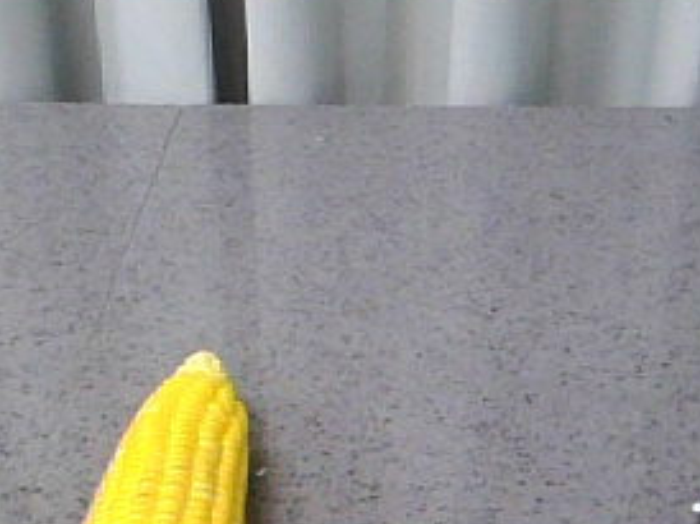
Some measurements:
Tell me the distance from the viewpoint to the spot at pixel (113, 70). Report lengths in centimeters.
74.3
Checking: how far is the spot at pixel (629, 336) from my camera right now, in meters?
0.518
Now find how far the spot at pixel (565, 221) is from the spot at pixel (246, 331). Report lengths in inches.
6.9
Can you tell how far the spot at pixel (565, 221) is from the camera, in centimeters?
60.6
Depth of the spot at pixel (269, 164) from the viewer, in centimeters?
66.0
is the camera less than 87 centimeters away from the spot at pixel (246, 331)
yes
